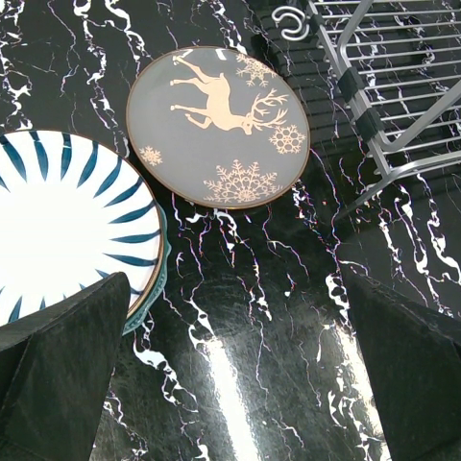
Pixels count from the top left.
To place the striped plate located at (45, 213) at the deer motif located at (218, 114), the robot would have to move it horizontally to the right in the image.
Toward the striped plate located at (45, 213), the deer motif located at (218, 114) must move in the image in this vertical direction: down.
